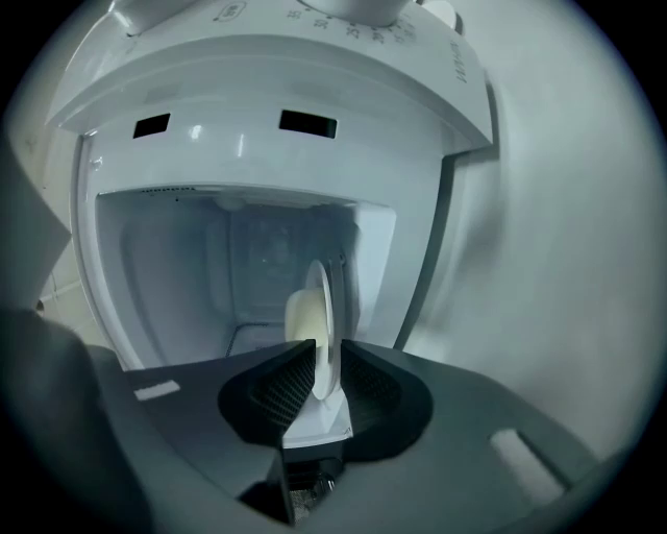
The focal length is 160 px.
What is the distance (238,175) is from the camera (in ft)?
0.191

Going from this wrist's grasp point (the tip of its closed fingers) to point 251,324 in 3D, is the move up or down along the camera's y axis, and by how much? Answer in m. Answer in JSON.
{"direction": "down", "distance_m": 0.098}

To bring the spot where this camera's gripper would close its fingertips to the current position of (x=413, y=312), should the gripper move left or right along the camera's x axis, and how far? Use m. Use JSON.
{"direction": "right", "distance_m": 0.077}

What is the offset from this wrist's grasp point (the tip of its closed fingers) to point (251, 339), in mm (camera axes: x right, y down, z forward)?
(-176, 118, 211)

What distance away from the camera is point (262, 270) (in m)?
0.337

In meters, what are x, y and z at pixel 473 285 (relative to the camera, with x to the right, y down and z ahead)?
(0.087, 0.013, 0.077)

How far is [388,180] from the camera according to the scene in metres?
0.073

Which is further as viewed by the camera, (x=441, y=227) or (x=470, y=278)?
(x=441, y=227)

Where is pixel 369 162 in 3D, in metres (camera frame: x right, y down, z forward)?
(0.018, -0.050, 0.068)

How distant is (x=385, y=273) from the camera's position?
3.59 inches

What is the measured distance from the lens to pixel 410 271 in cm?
9.5

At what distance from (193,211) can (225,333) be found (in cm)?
25.3

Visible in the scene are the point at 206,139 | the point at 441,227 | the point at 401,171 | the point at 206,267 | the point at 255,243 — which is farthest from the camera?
the point at 255,243

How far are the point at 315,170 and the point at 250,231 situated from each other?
0.292 meters

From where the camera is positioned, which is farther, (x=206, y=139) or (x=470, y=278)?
(x=470, y=278)

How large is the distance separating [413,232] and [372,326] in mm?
68

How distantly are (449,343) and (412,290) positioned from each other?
4.7 centimetres

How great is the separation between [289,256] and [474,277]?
31.9 cm

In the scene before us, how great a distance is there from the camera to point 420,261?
0.094 metres

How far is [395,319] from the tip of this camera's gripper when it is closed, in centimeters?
5.5

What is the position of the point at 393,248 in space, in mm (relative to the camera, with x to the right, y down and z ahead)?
(35, -9, 86)

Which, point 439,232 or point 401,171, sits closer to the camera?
point 401,171

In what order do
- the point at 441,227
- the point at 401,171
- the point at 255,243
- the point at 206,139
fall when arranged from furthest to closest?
1. the point at 255,243
2. the point at 441,227
3. the point at 401,171
4. the point at 206,139

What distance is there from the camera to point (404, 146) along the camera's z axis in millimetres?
68

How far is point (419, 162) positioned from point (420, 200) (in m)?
0.022

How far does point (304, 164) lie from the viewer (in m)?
0.063

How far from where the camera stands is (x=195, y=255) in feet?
0.672
